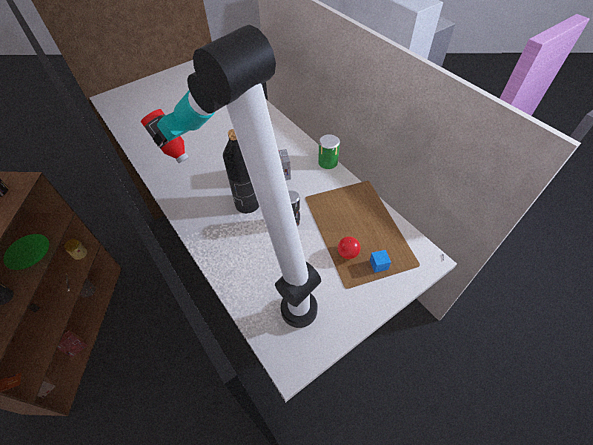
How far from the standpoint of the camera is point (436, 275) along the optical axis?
107.0 cm

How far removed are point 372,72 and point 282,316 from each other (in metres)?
1.023

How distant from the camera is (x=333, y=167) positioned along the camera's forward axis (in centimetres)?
133.6

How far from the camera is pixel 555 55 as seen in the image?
185.5 cm

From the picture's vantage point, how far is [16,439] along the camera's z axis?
1647 mm

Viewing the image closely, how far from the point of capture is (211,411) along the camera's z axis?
1697mm

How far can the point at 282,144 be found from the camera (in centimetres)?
142.9

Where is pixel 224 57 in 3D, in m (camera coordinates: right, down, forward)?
(-0.091, -0.210, 0.458)

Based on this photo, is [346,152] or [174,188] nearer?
[174,188]

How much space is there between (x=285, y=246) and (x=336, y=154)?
654 millimetres

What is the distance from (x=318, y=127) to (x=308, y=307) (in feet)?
4.159

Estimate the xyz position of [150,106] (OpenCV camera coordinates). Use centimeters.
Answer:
(-64.9, -51.7, 160.0)

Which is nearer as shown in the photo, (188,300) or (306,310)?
(188,300)

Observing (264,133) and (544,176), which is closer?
(264,133)

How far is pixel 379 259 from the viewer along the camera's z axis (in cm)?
105.3

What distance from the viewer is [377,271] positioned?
107.2 centimetres

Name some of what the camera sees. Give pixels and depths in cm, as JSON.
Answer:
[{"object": "block", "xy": [379, 261], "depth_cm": 104.9}, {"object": "can", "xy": [328, 151], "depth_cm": 126.7}, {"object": "bottle", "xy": [239, 176], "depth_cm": 108.2}]

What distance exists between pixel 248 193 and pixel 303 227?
21.1 centimetres
